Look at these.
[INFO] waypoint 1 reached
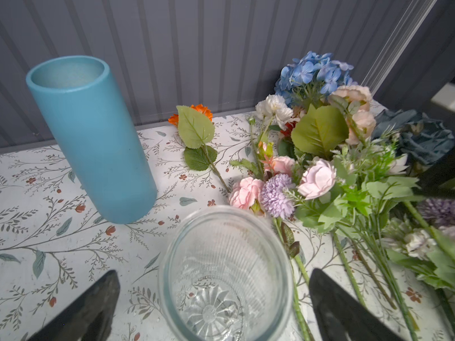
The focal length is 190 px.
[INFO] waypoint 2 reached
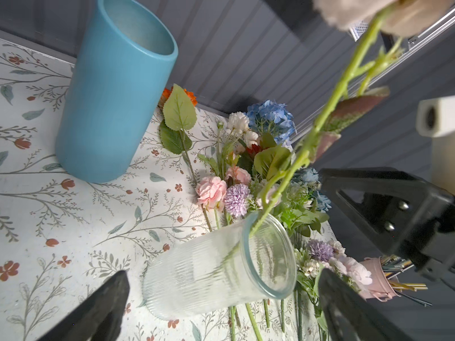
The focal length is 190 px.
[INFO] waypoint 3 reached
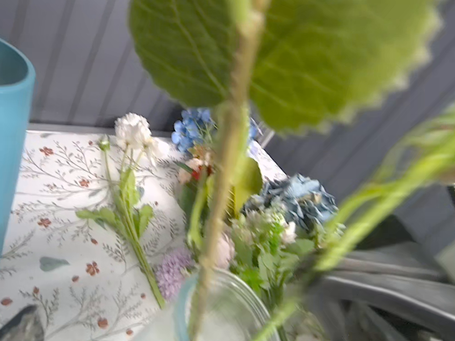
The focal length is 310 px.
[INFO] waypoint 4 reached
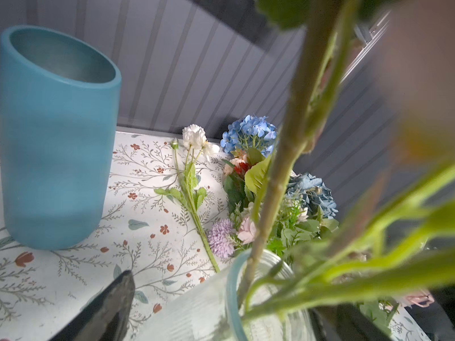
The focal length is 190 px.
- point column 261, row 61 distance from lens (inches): 21
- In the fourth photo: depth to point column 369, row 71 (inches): 26
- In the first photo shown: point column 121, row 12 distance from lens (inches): 13
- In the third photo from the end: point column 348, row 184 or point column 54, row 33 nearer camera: point column 348, row 184
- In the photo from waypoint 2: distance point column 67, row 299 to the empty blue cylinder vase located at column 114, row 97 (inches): 9
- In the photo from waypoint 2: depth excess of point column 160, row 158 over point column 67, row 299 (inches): 7
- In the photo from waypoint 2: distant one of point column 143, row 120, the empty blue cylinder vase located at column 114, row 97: point column 143, row 120
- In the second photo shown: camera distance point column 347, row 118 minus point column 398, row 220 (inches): -3
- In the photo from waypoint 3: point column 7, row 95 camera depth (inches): 7
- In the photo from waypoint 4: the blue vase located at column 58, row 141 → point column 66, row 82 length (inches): 2
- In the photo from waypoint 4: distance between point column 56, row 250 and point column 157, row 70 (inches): 14
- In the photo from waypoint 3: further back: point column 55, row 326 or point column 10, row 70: point column 55, row 326
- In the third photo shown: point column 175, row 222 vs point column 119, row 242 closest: point column 119, row 242
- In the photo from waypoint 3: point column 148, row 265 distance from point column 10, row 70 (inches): 11
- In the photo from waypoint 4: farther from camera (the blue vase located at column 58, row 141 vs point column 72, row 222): point column 72, row 222
